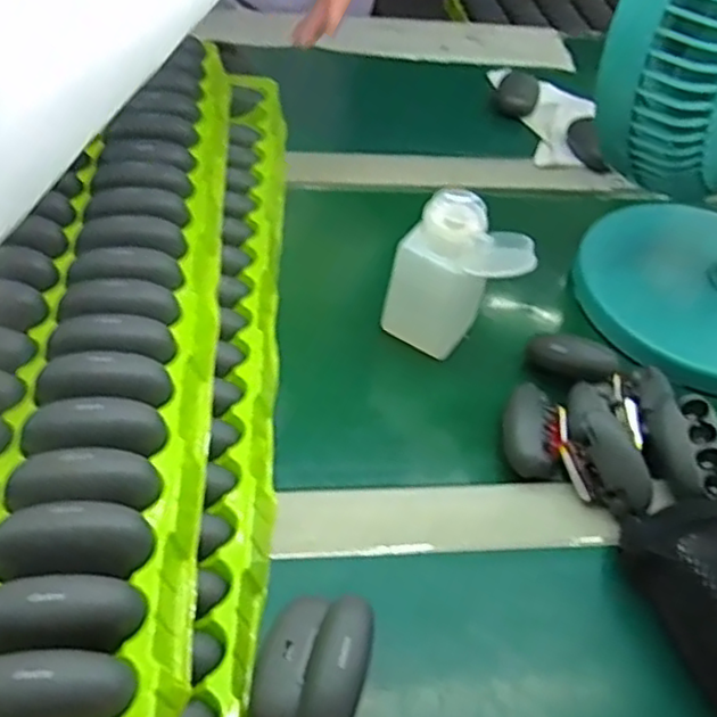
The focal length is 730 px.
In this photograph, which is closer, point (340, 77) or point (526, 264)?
point (526, 264)

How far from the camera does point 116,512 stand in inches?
12.87

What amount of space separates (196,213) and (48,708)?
323 millimetres

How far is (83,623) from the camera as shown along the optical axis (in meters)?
0.289

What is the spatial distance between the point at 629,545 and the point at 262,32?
2.245 ft

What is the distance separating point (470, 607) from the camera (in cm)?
39.1

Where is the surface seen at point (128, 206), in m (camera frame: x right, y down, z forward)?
(-0.151, -0.099, 0.477)

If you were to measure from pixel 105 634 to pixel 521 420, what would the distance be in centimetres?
26.2

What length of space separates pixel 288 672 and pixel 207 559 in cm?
7.0

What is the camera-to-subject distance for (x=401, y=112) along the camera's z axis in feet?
2.514

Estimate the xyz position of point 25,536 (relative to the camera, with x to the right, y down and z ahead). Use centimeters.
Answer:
(-14.1, 7.5, 30.9)

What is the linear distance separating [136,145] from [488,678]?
0.405 metres

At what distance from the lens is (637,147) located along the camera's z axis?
445 millimetres

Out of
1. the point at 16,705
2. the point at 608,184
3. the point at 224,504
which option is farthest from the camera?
the point at 608,184

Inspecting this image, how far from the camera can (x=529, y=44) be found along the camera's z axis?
821 mm

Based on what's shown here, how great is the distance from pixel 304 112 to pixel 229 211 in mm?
271

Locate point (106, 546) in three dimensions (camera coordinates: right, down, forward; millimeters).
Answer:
(-109, 82, 317)

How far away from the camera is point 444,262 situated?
45.5 cm

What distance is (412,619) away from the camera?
388 millimetres

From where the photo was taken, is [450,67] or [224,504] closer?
[224,504]

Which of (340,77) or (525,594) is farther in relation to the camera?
(340,77)

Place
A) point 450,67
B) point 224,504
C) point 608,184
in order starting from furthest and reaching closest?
point 450,67 > point 608,184 > point 224,504

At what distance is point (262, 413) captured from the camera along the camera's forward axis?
0.440 m
